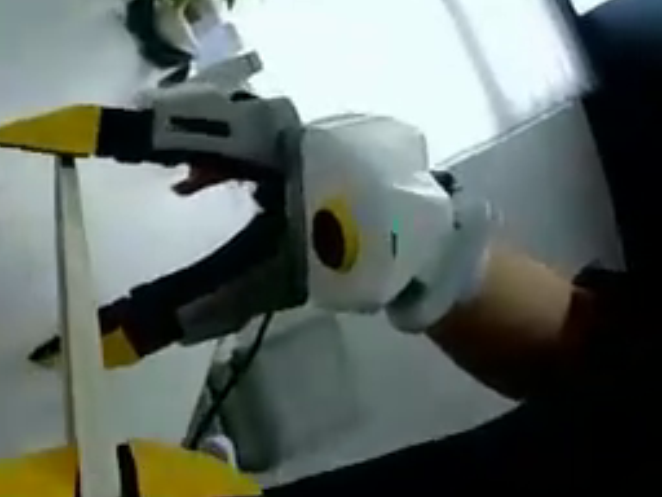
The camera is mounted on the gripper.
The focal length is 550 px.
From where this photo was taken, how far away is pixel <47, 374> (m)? 0.268
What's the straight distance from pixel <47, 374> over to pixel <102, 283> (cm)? 13.0
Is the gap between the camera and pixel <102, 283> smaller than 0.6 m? yes
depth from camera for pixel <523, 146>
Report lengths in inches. 100.4
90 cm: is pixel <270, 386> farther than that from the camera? yes
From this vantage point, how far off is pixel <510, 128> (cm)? 258.4
